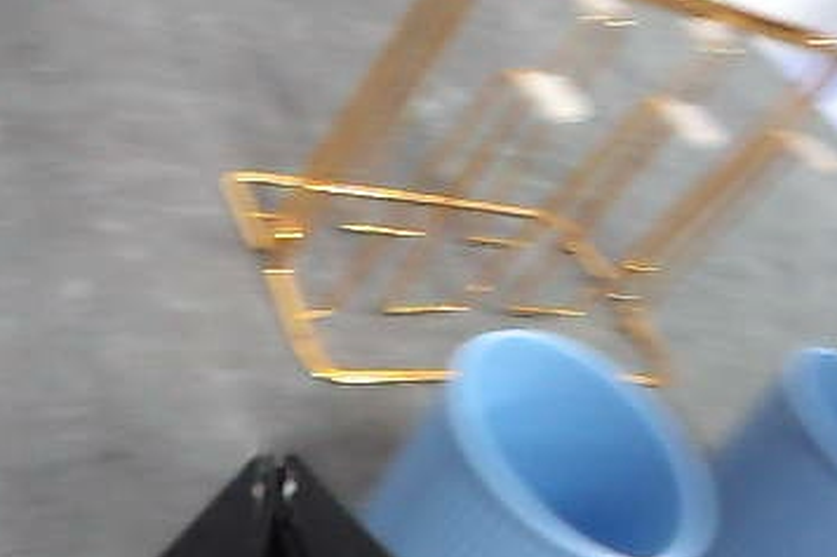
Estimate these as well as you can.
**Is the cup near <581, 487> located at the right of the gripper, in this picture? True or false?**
True

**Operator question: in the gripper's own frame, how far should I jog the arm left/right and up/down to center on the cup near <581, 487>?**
Shift 10.0 cm to the right and 11.4 cm down.

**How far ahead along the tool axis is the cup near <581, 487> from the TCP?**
Something like 18.6 cm.

